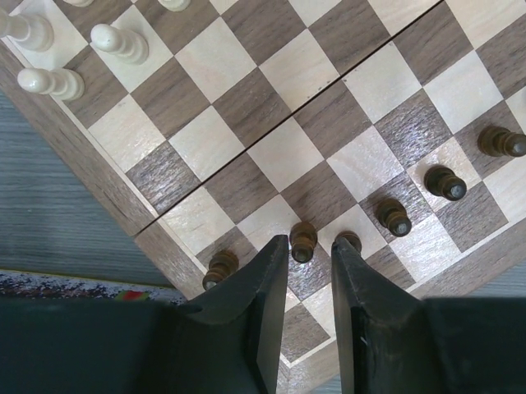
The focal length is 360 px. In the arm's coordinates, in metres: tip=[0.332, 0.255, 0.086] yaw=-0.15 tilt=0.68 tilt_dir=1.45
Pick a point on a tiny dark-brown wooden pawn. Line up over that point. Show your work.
Tiny dark-brown wooden pawn: at (302, 233)
Spot straight below the gripper: (310, 218)
Gap right in the image ~ -0.003 m
Gap up in the image ~ -0.006 m
Image right, in the arm's axes = (cos(yaw), sin(yaw)) = (cos(-0.15), sin(-0.15)) = (0.989, -0.149)
Image up, in the arm's axes = (-sin(yaw), cos(yaw)) = (0.149, 0.989)
Move = gap right * image right + gap up * image up = -0.003 * (0.989, -0.149) + (-0.006) * (0.149, 0.989) = (-0.004, -0.005) m
Goal = tip + move = (0.332, 0.255) + (-0.004, -0.005) = (0.328, 0.250) m
Length of the move = sqrt((-0.004)**2 + (-0.005)**2) = 0.006 m
Lined up to begin with (within 0.02 m)? 0.006 < 0.02, so yes
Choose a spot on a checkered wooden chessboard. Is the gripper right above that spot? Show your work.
Checkered wooden chessboard: at (206, 118)
Spot straight below the gripper: (310, 218)
Gap right in the image ~ -0.053 m
Gap up in the image ~ 0.054 m
Image right, in the arm's axes = (cos(yaw), sin(yaw)) = (cos(-0.15), sin(-0.15)) = (0.989, -0.149)
Image up, in the arm's axes = (-sin(yaw), cos(yaw)) = (0.149, 0.989)
Move = gap right * image right + gap up * image up = -0.053 * (0.989, -0.149) + 0.054 * (0.149, 0.989) = (-0.044, 0.061) m
Goal = tip + move = (0.332, 0.255) + (-0.044, 0.061) = (0.288, 0.316) m
Length of the move = sqrt((-0.044)**2 + 0.061**2) = 0.075 m
Lined up (within 0.02 m)? 0.075 >= 0.02, so no
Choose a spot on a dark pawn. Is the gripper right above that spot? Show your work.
Dark pawn: at (443, 184)
Spot straight below the gripper: (310, 218)
Gap right in the image ~ 0.064 m
Gap up in the image ~ 0.023 m
Image right, in the arm's axes = (cos(yaw), sin(yaw)) = (cos(-0.15), sin(-0.15)) = (0.989, -0.149)
Image up, in the arm's axes = (-sin(yaw), cos(yaw)) = (0.149, 0.989)
Move = gap right * image right + gap up * image up = 0.064 * (0.989, -0.149) + 0.023 * (0.149, 0.989) = (0.067, 0.013) m
Goal = tip + move = (0.332, 0.255) + (0.067, 0.013) = (0.399, 0.268) m
Length of the move = sqrt(0.067**2 + 0.013**2) = 0.068 m
Lined up (within 0.02 m)? 0.068 >= 0.02, so no
